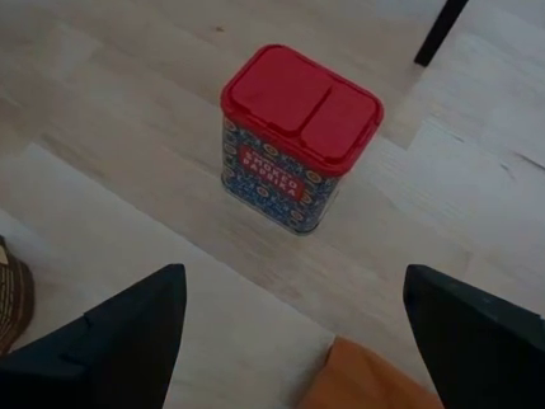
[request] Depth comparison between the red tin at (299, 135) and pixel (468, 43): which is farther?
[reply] Pixel (468, 43), by depth.
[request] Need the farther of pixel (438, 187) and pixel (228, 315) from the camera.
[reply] Pixel (438, 187) is the farther one.
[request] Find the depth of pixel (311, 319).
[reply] Roughly 228 mm.
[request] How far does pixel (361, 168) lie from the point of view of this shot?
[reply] 271 mm from the camera.
